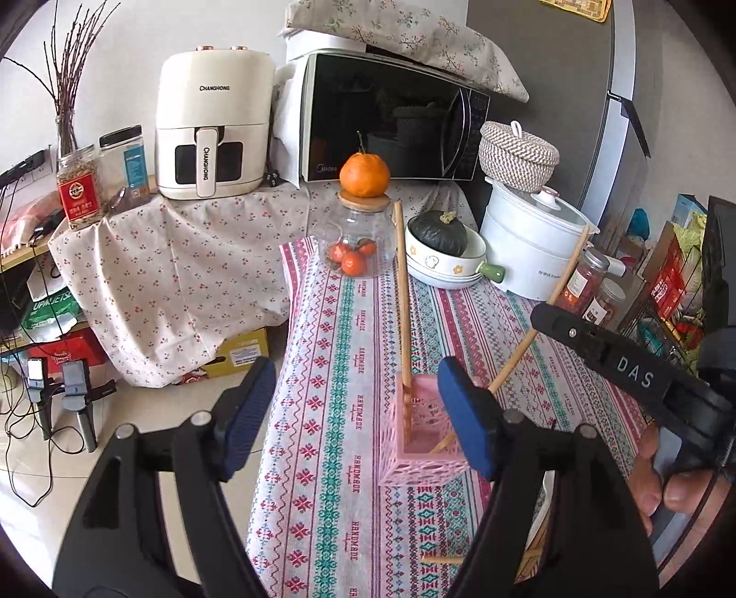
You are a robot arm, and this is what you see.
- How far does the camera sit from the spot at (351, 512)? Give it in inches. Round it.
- 8 inches.
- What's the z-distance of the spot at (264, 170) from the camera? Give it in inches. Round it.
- 21 inches.
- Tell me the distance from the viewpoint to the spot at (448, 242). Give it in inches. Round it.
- 17 inches.
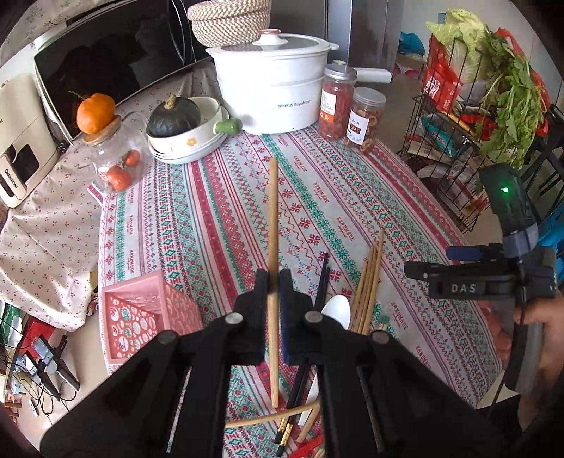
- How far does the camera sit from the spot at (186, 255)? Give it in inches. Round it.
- 11 inches.
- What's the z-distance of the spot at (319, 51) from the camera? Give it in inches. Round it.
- 11 inches.
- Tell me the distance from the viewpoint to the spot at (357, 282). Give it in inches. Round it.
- 10 inches.
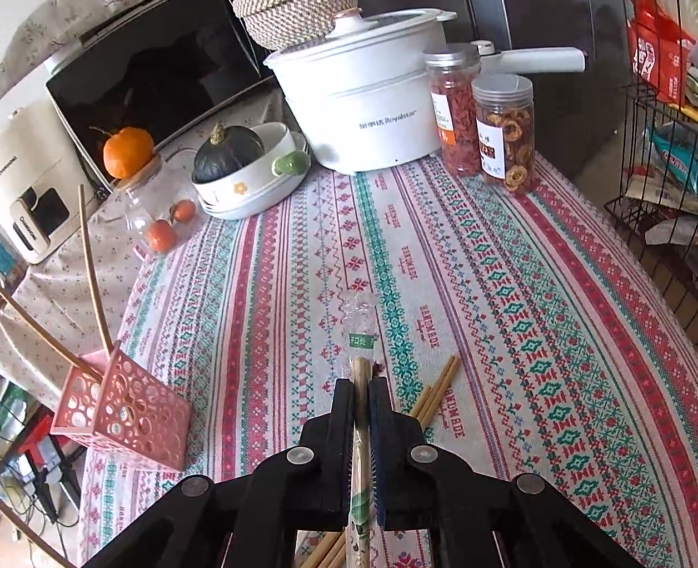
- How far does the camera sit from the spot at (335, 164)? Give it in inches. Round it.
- 16 inches.
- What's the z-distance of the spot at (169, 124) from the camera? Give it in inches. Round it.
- 20 inches.
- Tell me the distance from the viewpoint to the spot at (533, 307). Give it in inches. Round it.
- 9 inches.
